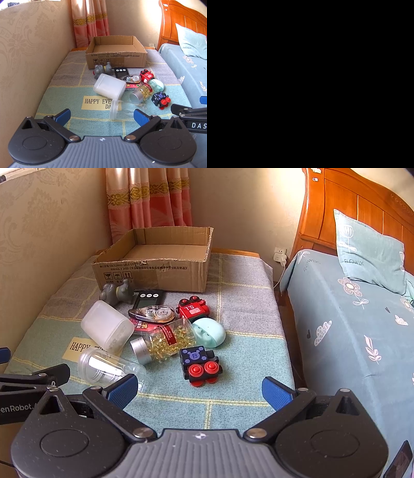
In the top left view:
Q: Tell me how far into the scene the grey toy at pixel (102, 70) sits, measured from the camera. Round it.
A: 35 cm
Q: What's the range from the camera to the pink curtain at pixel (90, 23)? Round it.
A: 55 cm
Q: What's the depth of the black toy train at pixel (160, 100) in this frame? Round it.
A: 25 cm
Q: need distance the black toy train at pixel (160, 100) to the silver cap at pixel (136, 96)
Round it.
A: 8 cm
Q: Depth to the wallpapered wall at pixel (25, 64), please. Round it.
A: 24 cm
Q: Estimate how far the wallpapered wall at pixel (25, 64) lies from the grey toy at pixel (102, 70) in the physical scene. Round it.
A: 28 cm
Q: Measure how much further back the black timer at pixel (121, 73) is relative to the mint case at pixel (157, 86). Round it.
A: 8 cm
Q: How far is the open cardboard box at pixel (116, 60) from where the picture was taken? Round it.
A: 38 cm
